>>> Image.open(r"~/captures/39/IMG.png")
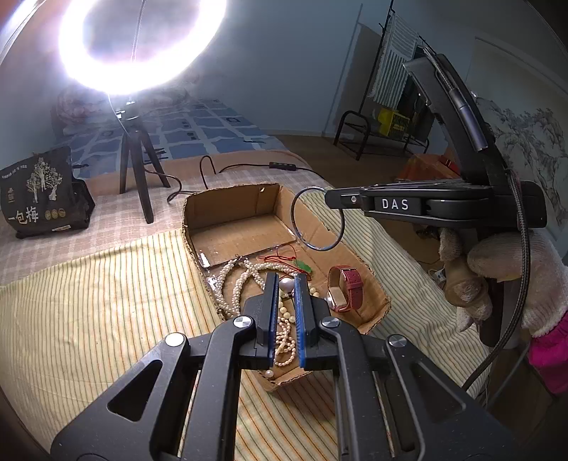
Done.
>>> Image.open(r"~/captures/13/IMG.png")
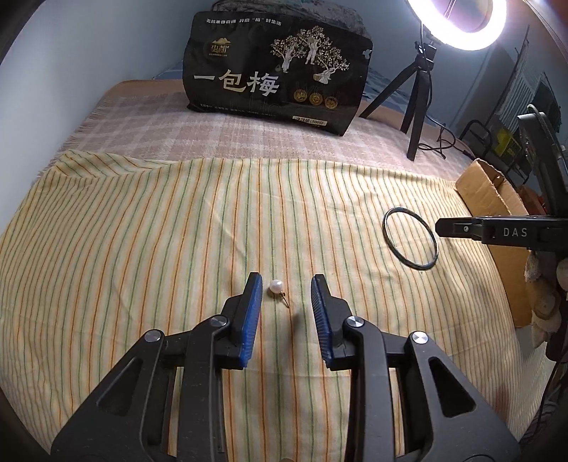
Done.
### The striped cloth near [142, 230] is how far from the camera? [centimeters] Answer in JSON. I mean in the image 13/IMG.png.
{"result_cm": 13.5}

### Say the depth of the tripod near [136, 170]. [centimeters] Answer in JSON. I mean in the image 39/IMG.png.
{"result_cm": 29.1}

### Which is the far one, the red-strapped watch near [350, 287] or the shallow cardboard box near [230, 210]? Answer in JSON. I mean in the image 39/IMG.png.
{"result": "shallow cardboard box"}

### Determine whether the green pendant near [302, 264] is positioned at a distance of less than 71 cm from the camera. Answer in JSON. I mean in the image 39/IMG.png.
{"result": true}

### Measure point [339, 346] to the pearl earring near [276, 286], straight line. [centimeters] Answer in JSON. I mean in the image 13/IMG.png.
{"result_cm": 7.1}

